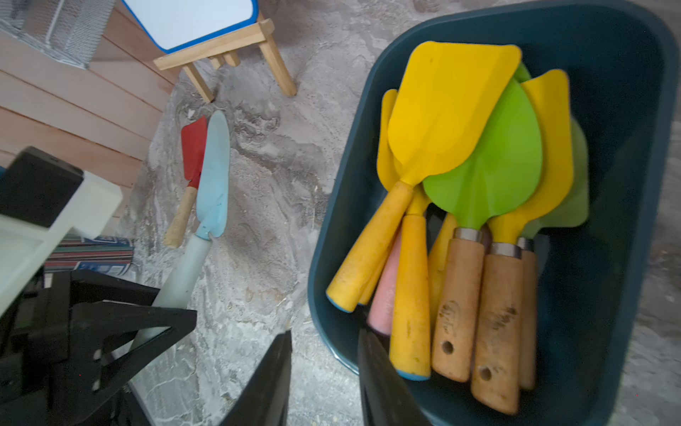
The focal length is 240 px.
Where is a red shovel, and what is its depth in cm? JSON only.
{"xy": [195, 132], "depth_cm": 39.3}
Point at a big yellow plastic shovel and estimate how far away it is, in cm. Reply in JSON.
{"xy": [457, 77], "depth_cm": 16.9}
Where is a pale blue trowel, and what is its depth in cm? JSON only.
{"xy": [173, 296], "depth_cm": 18.9}
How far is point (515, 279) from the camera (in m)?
0.143
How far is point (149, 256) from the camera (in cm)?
40.7
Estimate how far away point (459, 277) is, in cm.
15.3
